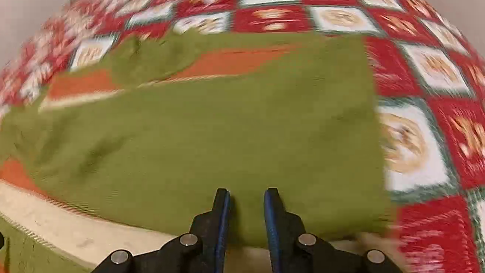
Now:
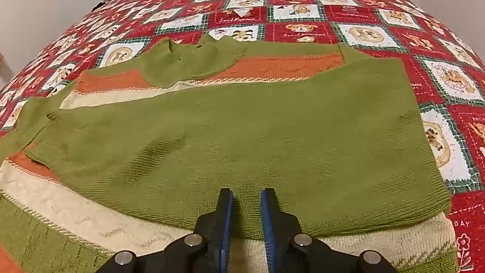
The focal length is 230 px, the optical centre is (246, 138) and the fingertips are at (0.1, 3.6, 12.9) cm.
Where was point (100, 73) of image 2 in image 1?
[71, 75]
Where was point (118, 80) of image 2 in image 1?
[86, 82]
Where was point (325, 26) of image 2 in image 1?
[297, 10]
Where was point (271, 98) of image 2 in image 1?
[229, 94]
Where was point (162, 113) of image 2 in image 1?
[120, 114]
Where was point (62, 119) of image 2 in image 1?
[36, 126]
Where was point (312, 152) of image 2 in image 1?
[270, 152]
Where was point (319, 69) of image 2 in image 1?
[282, 62]
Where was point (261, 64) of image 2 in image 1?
[223, 59]
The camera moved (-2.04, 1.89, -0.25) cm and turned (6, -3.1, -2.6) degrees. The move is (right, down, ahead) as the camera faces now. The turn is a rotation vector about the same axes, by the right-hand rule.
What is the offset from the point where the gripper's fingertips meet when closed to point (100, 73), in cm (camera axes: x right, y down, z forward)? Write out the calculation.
Same point in image 1: (71, 75)
Lens distortion: too large to triangulate
Depth ≈ 25.6 cm
Right of the camera ≈ -19.6 cm
Down from the camera ≈ -8.7 cm
From the fingertips = (right, down, depth) - fingertips = (-19.6, -8.7, 25.6) - (0.1, 3.6, 12.9) = (-19.7, -12.3, 12.7) cm
Is that point where the fingertips would close? no
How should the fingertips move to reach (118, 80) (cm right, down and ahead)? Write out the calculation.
Same point in image 1: (86, 82)
Lens distortion: too large to triangulate
Depth ≈ 23.7 cm
Right of the camera ≈ -15.3 cm
Down from the camera ≈ -7.0 cm
From the fingertips = (right, down, depth) - fingertips = (-15.3, -7.0, 23.7) - (0.1, 3.6, 12.9) = (-15.4, -10.6, 10.8) cm
Is that point where the fingertips would close? no
